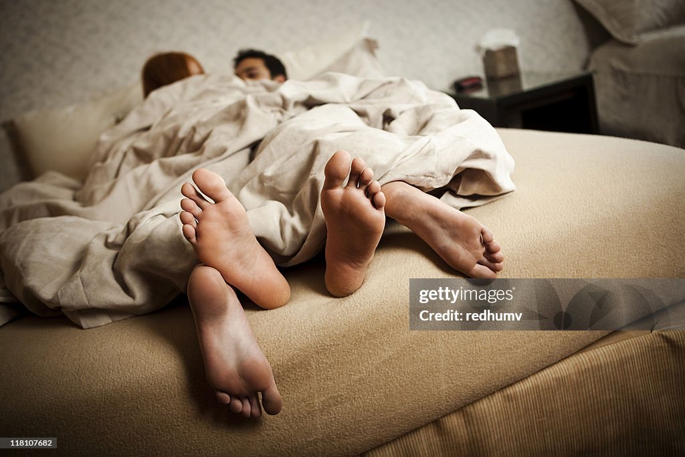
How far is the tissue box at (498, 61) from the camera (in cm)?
200.2
